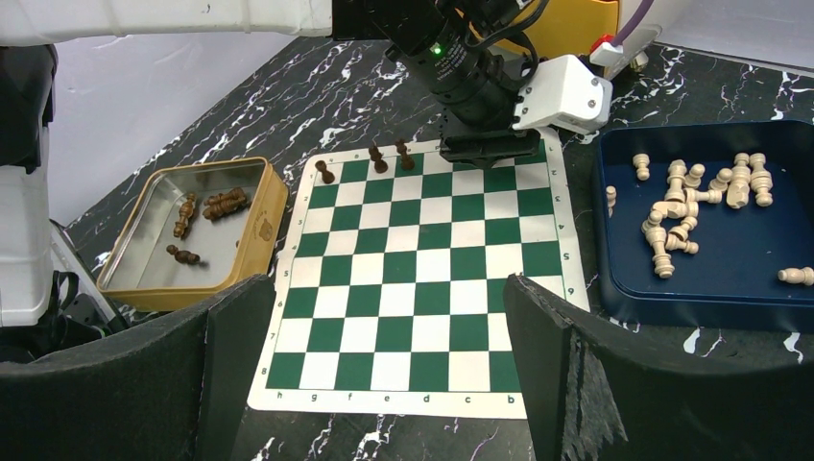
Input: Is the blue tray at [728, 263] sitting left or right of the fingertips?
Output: right
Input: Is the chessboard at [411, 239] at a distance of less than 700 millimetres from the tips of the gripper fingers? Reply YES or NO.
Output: YES
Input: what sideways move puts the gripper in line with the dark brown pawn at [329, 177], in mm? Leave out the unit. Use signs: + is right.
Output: -90
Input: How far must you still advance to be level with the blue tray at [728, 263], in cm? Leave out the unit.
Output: 13.4
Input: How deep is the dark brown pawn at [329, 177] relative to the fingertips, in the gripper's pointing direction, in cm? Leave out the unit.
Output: 32.6
